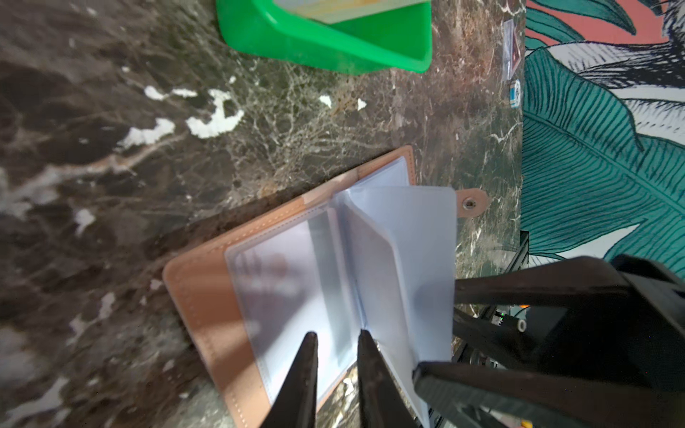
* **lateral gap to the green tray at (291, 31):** Left 0.4 inches.
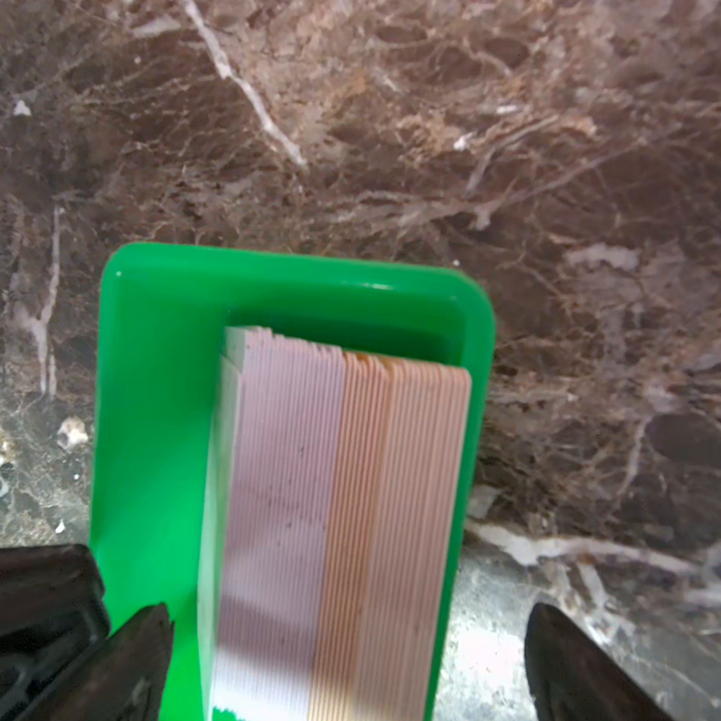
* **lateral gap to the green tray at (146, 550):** Left 2.1 inches.
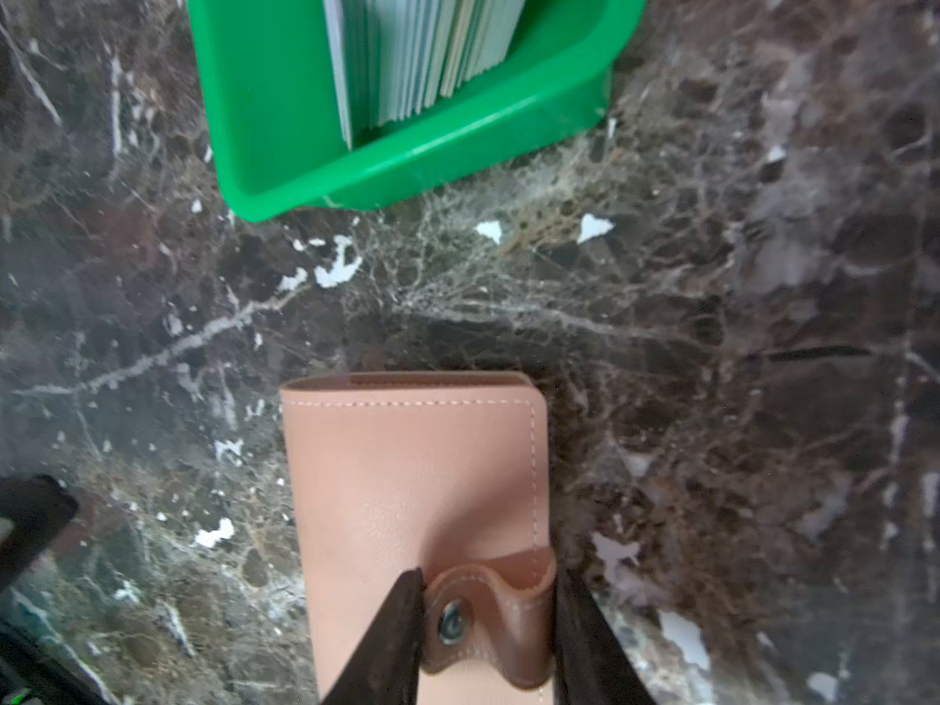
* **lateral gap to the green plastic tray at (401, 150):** Left 0.6 inches.
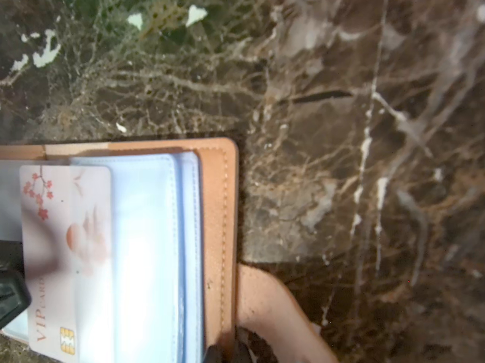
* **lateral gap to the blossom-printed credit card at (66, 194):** Left 2.6 inches.
